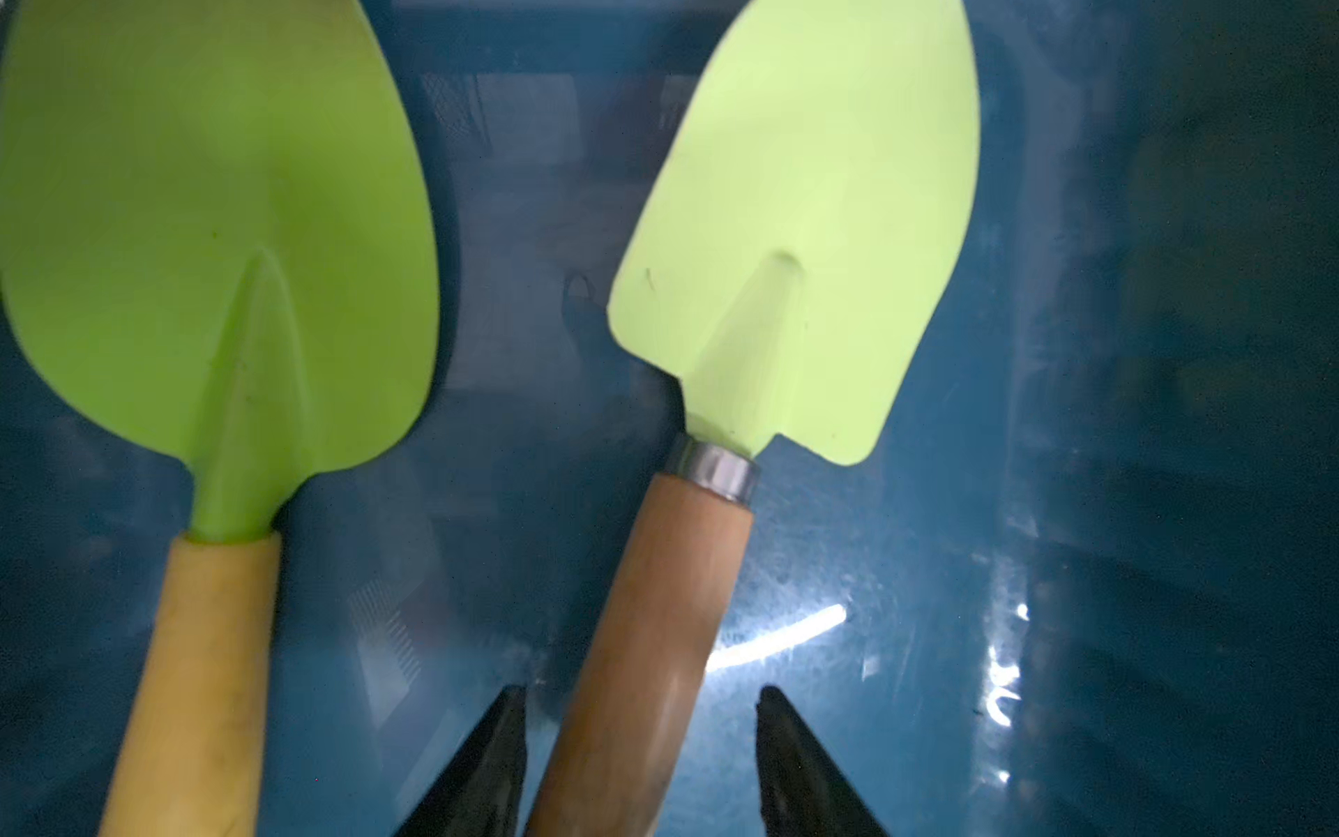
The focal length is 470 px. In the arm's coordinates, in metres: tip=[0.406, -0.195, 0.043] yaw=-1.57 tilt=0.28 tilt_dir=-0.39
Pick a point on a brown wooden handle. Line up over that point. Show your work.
Brown wooden handle: at (652, 614)
Going straight down, the gripper lands at: (648, 670)
Error right in the picture: about 0.000 m
Error up in the picture: about 0.016 m
Picture right, in the arm's axes = (cos(yaw), sin(yaw)) = (cos(-1.57), sin(-1.57)) = (0.001, -1.000)
Picture up, in the arm's axes = (-sin(yaw), cos(yaw)) = (1.000, 0.001)
Move = error right * picture right + error up * picture up = 0.000 * (0.001, -1.000) + 0.016 * (1.000, 0.001) = (0.016, 0.000) m
Goal = tip + move = (0.406, -0.195) + (0.016, 0.000) = (0.422, -0.195) m
Distance to move = sqrt(0.016^2 + 0.000^2) = 0.016 m
Lined up before moving (within 0.02 m)? 0.016 < 0.02, so yes
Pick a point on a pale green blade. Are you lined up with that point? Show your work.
Pale green blade: at (796, 218)
Going straight down, the gripper lands at: (648, 670)
Error right in the picture: about 0.030 m
Error up in the picture: about 0.084 m
Picture right, in the arm's axes = (cos(yaw), sin(yaw)) = (cos(-1.57), sin(-1.57)) = (0.001, -1.000)
Picture up, in the arm's axes = (-sin(yaw), cos(yaw)) = (1.000, 0.001)
Move = error right * picture right + error up * picture up = 0.030 * (0.001, -1.000) + 0.084 * (1.000, 0.001) = (0.084, -0.030) m
Goal = tip + move = (0.406, -0.195) + (0.084, -0.030) = (0.490, -0.225) m
Distance to move = sqrt(0.084^2 + (-0.030)^2) = 0.089 m
Lined up (within 0.02 m)? 0.089 >= 0.02, so no
